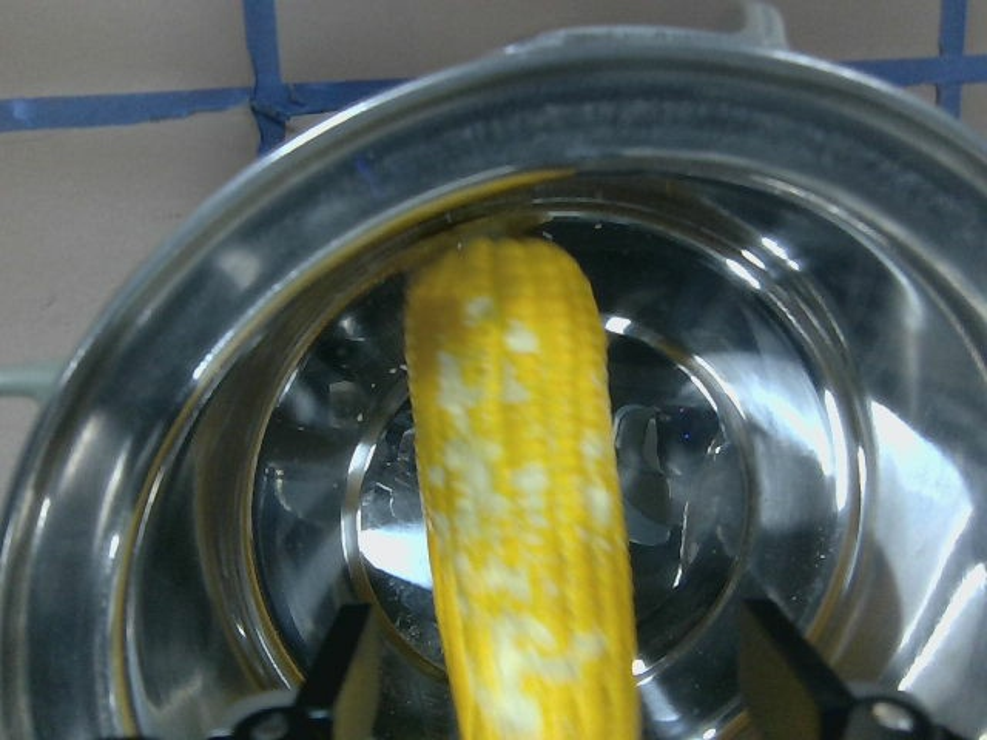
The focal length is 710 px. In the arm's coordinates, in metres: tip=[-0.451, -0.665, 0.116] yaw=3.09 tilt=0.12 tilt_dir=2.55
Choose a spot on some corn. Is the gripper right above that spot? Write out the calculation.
Corn: pixel (505, 343)
Where the gripper would land: (547, 612)
Gap right in the picture ≈ -0.009 m
Gap up in the picture ≈ 0.063 m
Picture right, in the arm's axes = (cos(yaw), sin(yaw)) = (cos(3.09), sin(3.09)) = (-0.999, 0.052)
Picture up, in the arm's axes = (-sin(yaw), cos(yaw)) = (-0.052, -0.999)
Move = gap right × picture right + gap up × picture up = -0.009 × (-0.999, 0.052) + 0.063 × (-0.052, -0.999) = (0.006, -0.063) m
New position = tip + move = (-0.451, -0.665) + (0.006, -0.063) = (-0.445, -0.728) m
Length of the move = √(0.006² + (-0.063)²) = 0.063 m
Lined up (within 0.02 m)? 0.063 ≥ 0.02, so no
